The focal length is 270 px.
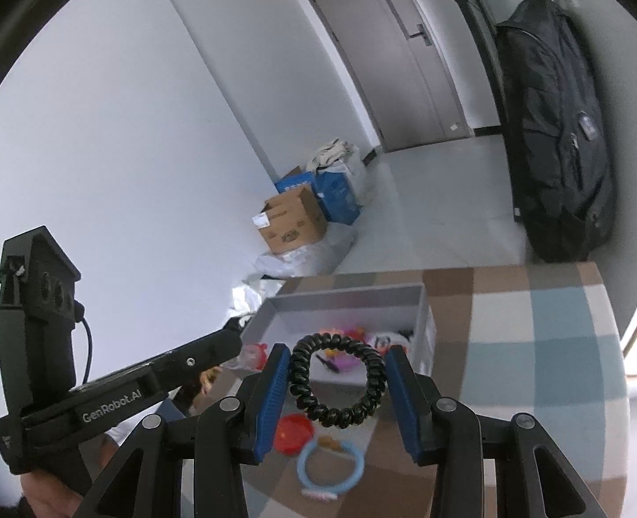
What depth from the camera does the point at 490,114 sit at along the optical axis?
1678 mm

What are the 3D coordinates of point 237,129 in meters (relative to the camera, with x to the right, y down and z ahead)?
(-0.407, -0.644, 1.212)

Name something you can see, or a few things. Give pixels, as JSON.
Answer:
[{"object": "black coil hair tie", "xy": [337, 372]}]

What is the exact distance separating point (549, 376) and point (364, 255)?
1.049 m

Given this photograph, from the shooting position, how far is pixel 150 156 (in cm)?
88.1

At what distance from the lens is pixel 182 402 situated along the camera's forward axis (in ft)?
2.847

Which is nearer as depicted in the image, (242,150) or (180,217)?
(180,217)

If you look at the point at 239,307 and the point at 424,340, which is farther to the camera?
the point at 239,307

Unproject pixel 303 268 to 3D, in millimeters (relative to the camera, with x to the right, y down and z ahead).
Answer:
(-62, 41, 1126)

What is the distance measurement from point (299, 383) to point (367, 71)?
2.541 metres

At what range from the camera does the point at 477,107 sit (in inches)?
66.85

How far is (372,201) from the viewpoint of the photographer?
63.45 inches

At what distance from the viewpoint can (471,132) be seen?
187.3cm

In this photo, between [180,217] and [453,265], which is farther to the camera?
[180,217]

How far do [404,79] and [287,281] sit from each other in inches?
87.96

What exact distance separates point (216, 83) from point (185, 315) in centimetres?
112.9

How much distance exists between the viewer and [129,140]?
2.622 feet

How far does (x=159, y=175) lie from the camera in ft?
3.016
